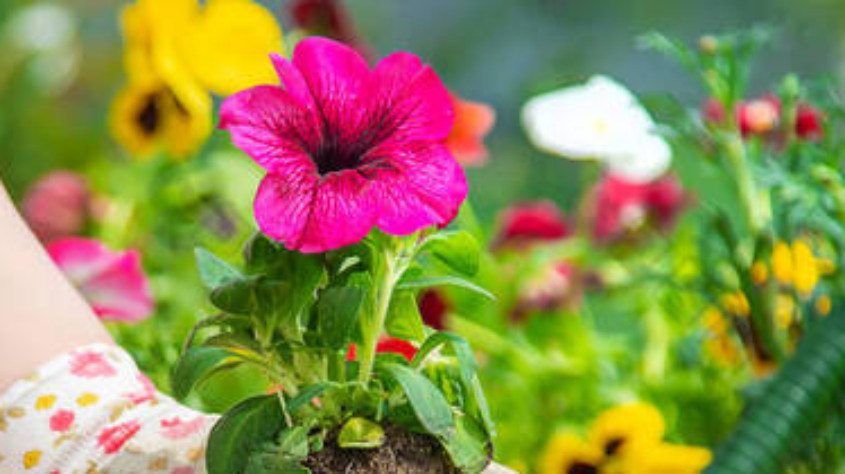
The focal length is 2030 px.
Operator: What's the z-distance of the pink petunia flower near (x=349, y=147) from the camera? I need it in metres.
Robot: 0.682 m
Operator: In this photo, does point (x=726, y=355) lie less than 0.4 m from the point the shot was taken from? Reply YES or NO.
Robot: NO
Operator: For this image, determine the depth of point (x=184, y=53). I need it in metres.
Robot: 1.022 m
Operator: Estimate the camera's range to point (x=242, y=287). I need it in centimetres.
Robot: 68.2 cm
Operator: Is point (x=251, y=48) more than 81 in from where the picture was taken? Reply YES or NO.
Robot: NO
